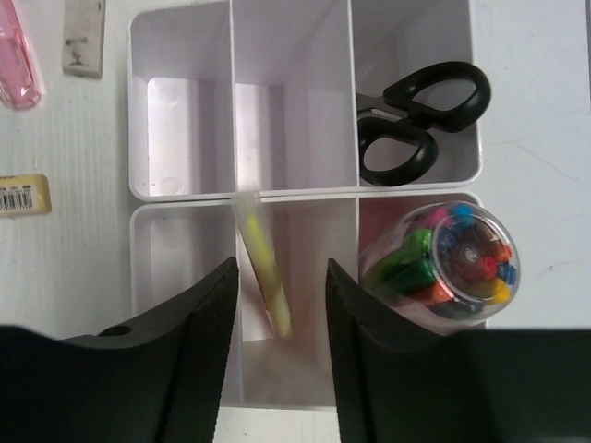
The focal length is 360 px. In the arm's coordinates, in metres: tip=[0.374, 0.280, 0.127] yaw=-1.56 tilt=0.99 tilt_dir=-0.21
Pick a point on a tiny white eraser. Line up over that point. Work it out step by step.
Tiny white eraser: at (85, 14)
Where the gripper would land: (263, 264)
Error right in the picture ≈ -0.099 m
Error up in the picture ≈ 0.152 m
Picture right, in the arm's axes = (cos(yaw), sin(yaw)) = (cos(-1.56), sin(-1.56)) = (0.011, -1.000)
Picture up, in the arm's axes = (-sin(yaw), cos(yaw)) = (1.000, 0.011)
Move = error right · picture right + error up · picture up = -0.099 · (0.011, -1.000) + 0.152 · (1.000, 0.011) = (0.151, 0.101) m
New position = tip + move = (0.374, 0.280) + (0.151, 0.101) = (0.525, 0.381) m
Distance to move = √(0.151² + 0.101²) = 0.182 m
Lined up before the move (within 0.02 m)? 0.182 ≥ 0.02, so no
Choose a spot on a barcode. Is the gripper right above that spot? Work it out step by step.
Barcode: at (15, 197)
Where the gripper would land: (263, 264)
Error right in the picture ≈ -0.131 m
Error up in the picture ≈ 0.036 m
Picture right, in the arm's axes = (cos(yaw), sin(yaw)) = (cos(-1.56), sin(-1.56)) = (0.011, -1.000)
Picture up, in the arm's axes = (-sin(yaw), cos(yaw)) = (1.000, 0.011)
Move = error right · picture right + error up · picture up = -0.131 · (0.011, -1.000) + 0.036 · (1.000, 0.011) = (0.035, 0.131) m
New position = tip + move = (0.374, 0.280) + (0.035, 0.131) = (0.409, 0.411) m
Distance to move = √(0.035² + 0.131²) = 0.136 m
Lined up (within 0.02 m)? 0.136 ≥ 0.02, so no
